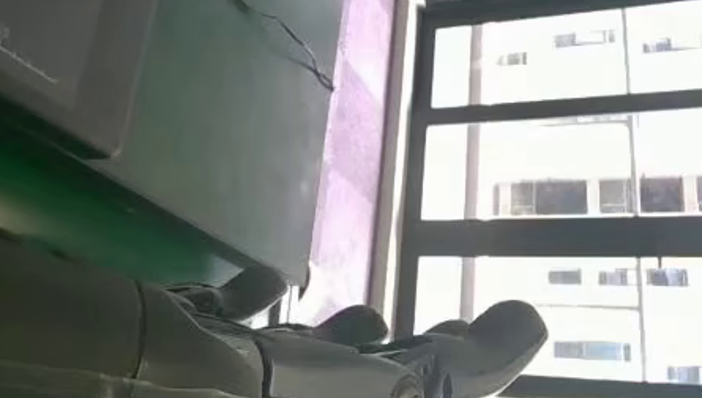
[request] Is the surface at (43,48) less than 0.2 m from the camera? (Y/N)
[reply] N
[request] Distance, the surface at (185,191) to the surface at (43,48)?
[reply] Roughly 0.17 m
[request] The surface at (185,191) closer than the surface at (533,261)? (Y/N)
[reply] Y
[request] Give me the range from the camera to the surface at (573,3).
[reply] Roughly 1.79 m
